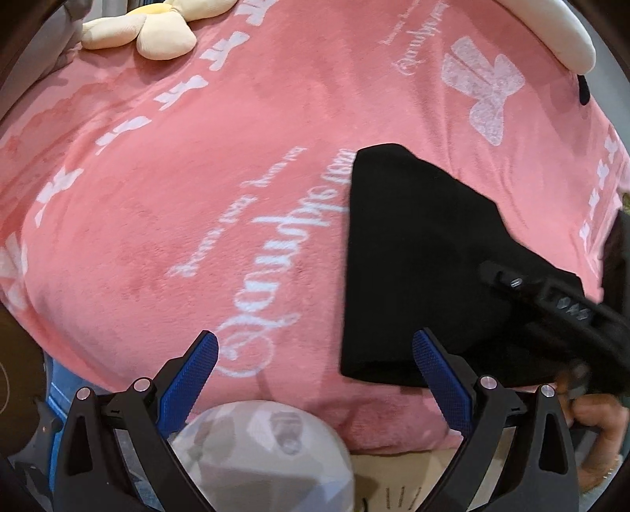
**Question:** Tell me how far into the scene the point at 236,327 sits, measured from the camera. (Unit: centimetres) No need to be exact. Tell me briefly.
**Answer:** The camera is 17cm from the point at 236,327.

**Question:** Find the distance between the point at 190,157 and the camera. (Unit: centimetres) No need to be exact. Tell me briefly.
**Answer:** It's about 24cm away.

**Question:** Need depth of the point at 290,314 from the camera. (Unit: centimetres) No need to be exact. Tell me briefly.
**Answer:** 18cm or so.

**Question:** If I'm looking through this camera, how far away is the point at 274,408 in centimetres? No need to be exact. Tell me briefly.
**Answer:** Around 14cm.

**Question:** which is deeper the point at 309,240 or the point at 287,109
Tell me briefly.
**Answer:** That's the point at 287,109.

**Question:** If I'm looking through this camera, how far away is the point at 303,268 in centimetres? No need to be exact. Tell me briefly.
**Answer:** I'd estimate 19cm.

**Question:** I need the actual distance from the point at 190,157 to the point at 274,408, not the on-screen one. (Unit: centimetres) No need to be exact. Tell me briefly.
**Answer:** That's roughly 27cm.

